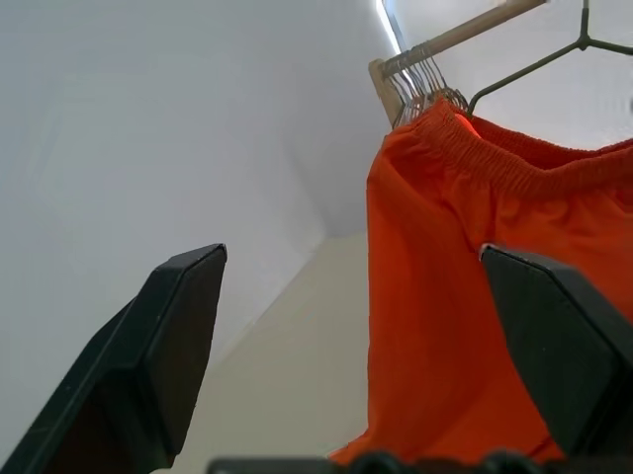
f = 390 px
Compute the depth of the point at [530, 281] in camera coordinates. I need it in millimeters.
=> 83 millimeters.
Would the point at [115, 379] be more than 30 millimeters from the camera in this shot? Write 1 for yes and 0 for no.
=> 1
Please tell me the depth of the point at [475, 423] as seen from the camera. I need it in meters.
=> 0.217 meters.
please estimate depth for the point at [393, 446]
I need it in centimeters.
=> 23.1 centimeters.
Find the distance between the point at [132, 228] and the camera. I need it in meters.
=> 0.600 meters.
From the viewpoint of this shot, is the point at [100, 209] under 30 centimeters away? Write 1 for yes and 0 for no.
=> 0
